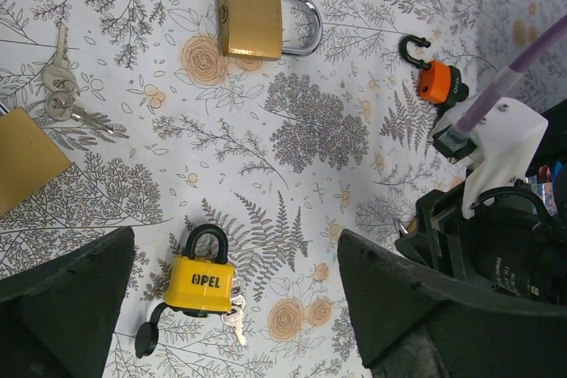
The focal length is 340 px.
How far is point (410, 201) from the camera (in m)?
0.389
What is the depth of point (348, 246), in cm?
13.4
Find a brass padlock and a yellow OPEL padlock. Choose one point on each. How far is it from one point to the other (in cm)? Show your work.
Brass padlock: at (7, 159), depth: about 19.8 cm
Yellow OPEL padlock: at (198, 294), depth: about 24.3 cm
Offset in the image plane: about 14.2 cm
Depth offset = 24.3 - 19.8 = 4.5 cm
Straight-line distance = sqrt(offset in the image plane^2 + depth offset^2) = sqrt(14.2^2 + 4.5^2) = 14.9 cm
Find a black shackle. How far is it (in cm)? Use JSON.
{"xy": [207, 228], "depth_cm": 26.1}
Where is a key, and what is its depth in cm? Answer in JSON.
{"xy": [63, 110], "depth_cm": 22.1}
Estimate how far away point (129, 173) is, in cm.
24.5
